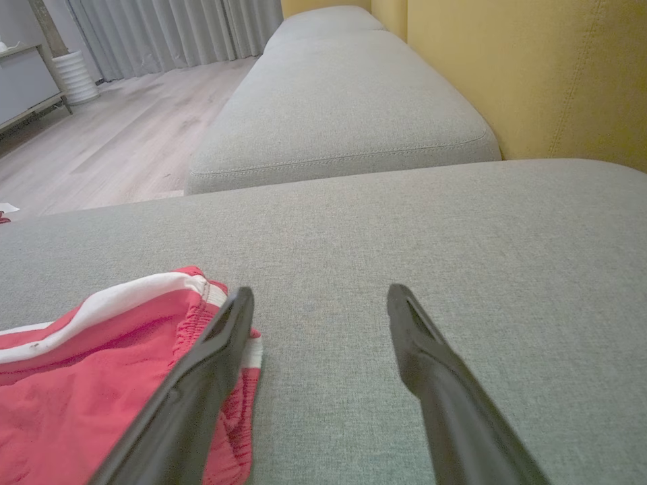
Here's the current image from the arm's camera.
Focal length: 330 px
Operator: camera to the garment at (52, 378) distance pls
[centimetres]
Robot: 17.9 centimetres.
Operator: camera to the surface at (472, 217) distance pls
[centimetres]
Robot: 30.4 centimetres.
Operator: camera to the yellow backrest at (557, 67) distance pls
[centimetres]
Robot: 45.2 centimetres.
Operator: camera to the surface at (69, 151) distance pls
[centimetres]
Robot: 186.8 centimetres.
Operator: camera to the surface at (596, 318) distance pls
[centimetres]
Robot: 20.8 centimetres.
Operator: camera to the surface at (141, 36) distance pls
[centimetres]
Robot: 325.3 centimetres.
